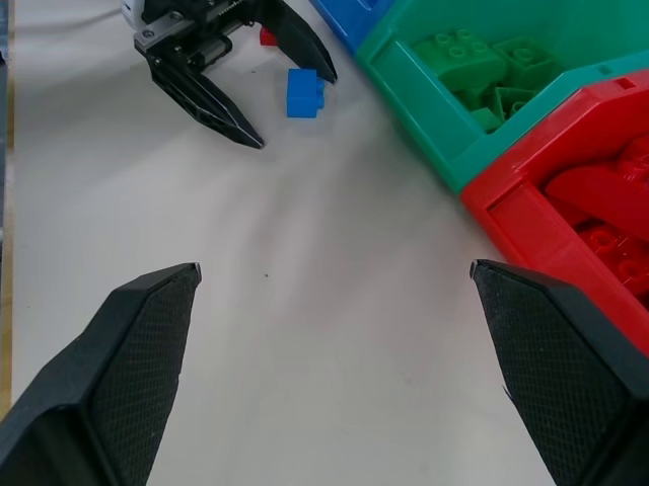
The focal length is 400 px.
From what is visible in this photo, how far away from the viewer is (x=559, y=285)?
0.077 metres

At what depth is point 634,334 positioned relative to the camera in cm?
14.8

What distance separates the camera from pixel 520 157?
16.7cm

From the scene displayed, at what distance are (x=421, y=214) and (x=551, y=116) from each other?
87mm

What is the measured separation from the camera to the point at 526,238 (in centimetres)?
17.4

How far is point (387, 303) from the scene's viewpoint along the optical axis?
0.201 m

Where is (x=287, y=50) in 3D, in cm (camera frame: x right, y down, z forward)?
(-2.2, -13.4, 27.8)

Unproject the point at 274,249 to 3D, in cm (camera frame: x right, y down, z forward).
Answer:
(-2.4, 0.4, 21.9)

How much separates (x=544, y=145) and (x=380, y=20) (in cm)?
12.2

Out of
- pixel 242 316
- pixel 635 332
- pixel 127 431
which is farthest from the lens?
pixel 242 316

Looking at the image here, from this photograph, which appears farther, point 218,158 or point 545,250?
point 218,158

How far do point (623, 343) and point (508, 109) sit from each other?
0.197 m

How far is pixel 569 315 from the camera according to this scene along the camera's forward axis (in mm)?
68

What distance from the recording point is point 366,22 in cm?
23.7

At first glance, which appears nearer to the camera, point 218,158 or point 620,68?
point 620,68

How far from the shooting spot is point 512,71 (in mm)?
246

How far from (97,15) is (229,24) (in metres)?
0.167

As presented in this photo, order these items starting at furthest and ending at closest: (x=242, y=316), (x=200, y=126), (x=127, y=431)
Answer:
(x=200, y=126), (x=242, y=316), (x=127, y=431)

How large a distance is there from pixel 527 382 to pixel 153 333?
0.239 feet

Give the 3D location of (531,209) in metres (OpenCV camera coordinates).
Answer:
(0.091, -0.014, 0.171)

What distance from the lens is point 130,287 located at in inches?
3.04

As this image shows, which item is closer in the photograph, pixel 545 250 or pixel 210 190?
pixel 545 250

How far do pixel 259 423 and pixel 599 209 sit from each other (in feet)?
0.562
